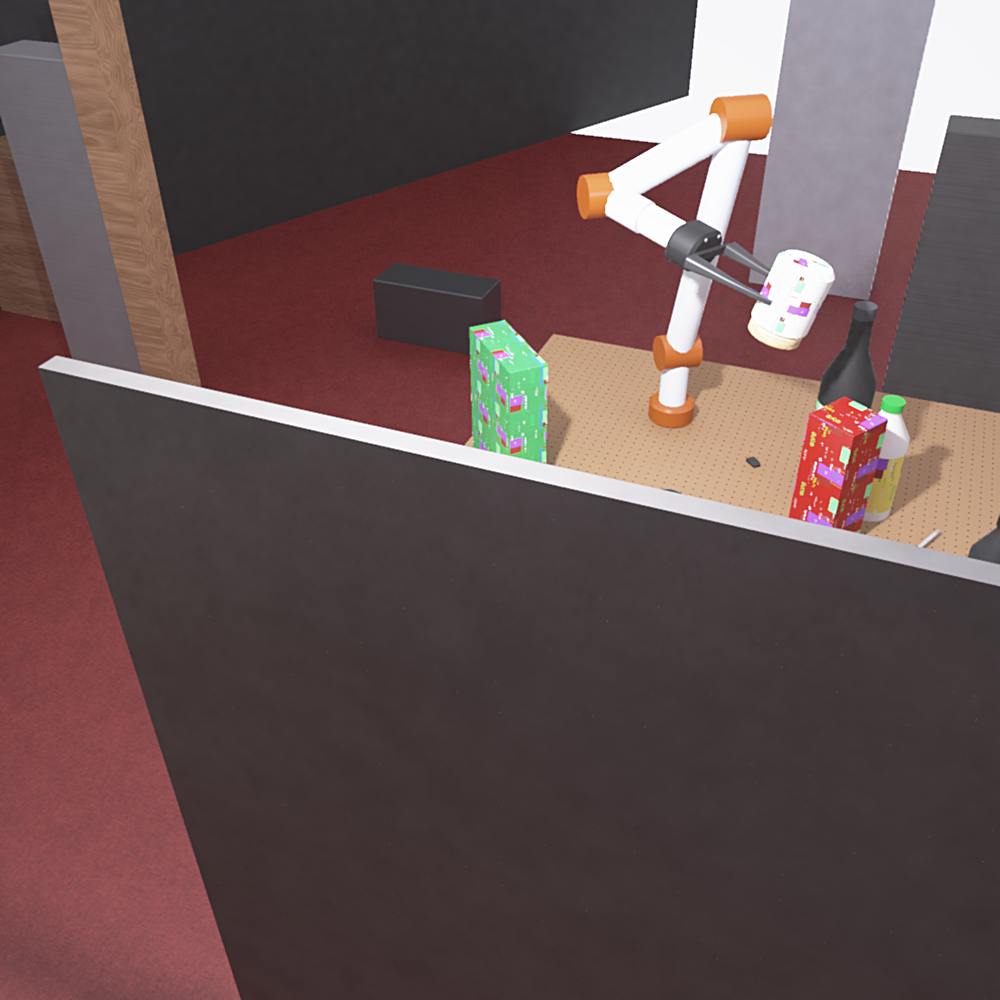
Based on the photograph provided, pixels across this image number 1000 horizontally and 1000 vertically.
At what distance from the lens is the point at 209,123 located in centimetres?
418.0

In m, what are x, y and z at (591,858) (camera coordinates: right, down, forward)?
(0.079, 0.308, 0.864)

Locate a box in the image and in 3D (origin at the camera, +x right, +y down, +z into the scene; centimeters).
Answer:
[507, 393], at (1.1, -15.2, 142.9)

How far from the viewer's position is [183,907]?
186.3cm

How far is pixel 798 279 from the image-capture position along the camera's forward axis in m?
1.20

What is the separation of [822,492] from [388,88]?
156.91 inches

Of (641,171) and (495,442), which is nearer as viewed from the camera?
(641,171)

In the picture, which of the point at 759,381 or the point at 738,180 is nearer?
the point at 738,180

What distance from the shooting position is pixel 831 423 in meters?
1.31

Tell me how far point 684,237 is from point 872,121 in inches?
106.13

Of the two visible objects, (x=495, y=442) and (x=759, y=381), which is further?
(x=759, y=381)

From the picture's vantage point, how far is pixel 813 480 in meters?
1.37

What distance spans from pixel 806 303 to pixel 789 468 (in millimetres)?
421

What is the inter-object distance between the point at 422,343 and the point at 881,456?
2419mm

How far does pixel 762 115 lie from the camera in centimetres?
128.3

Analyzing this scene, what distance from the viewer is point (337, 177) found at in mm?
4733

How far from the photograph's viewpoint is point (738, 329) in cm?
372.0

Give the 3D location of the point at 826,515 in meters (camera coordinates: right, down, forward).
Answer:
(0.446, 0.021, 1.372)
